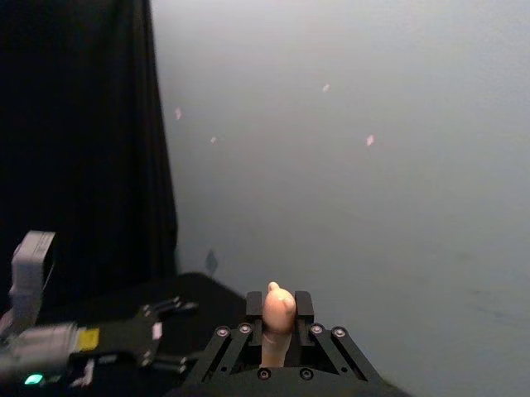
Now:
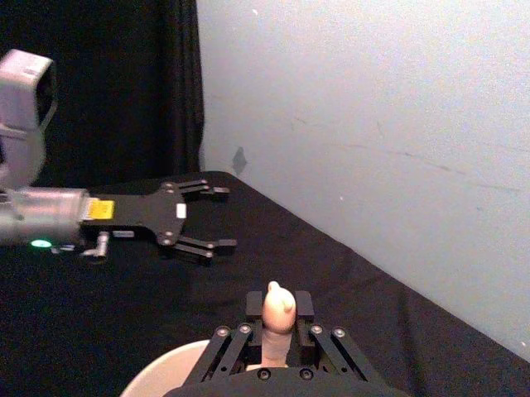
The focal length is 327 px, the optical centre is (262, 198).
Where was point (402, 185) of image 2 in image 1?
[344, 279]
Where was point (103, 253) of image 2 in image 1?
[89, 382]
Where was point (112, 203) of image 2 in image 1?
[97, 331]
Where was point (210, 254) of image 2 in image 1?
[183, 368]
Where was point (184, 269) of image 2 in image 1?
[163, 380]
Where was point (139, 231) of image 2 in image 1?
[121, 355]
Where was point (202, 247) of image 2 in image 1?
[176, 363]
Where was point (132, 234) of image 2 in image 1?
[114, 358]
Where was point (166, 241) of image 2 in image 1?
[145, 362]
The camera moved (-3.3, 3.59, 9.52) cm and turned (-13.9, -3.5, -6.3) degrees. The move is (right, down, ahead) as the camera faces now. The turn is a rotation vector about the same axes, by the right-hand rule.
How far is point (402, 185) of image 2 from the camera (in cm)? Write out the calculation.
Match in image 1: (344, 279)
Lens distortion: small
Corrected for the turn = (344, 279) rotated by (13.9, 3.5, 6.3) degrees = (358, 208)
Disparity in x = 358 − 402 = -44 px
Pixels from centre = 358 − 262 = 96 px
Depth = (focal length × move right − pixels from centre × move ahead) / disparity = (327 × (-3.3) − 96 × 9.52) / (-44) = (-1079.1 − 913.92) / (-44) = -1993.02 / (-44) = 45.3 cm
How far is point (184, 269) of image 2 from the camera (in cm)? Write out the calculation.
Match in image 1: (163, 380)
Lens distortion: small
Corrected for the turn = (163, 380) rotated by (13.9, 3.5, 6.3) degrees = (179, 276)
Disparity in y = 276 − 269 = 7 px, too small to triangulate
Estimated depth ≈ 47.5 cm
